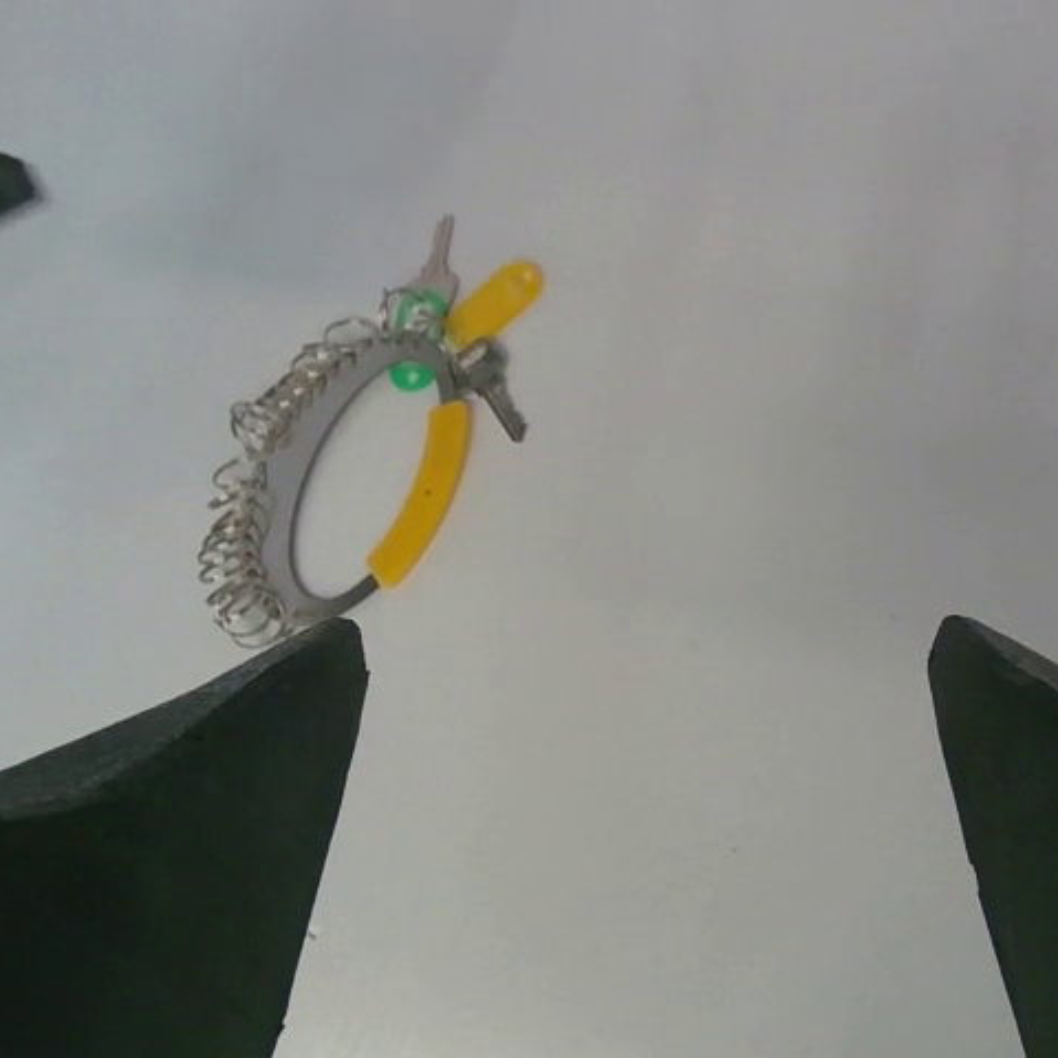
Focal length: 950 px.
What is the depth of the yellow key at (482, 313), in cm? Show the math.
Actual size ≈ 5.1 cm
Opposite edges: (450, 341), (539, 266)
Size in pixels = √((539 - 450)² + (341 - 266)²) = 116 px
Distance from the camera = focal length × actual size / size in pixels = 950 × 5.1 / 116 = 41.8 cm
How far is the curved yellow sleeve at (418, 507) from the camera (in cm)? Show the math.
Actual size ≈ 8.3 cm
Opposite edges: (384, 587), (464, 403)
Size in pixels = √((464 - 384)² + (587 - 403)²) = 201 px
Distance from the camera = focal length × actual size / size in pixels = 950 × 8.3 / 201 = 39.2 cm
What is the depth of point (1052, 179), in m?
0.37
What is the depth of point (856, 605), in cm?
33.1
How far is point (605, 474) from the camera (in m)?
0.37
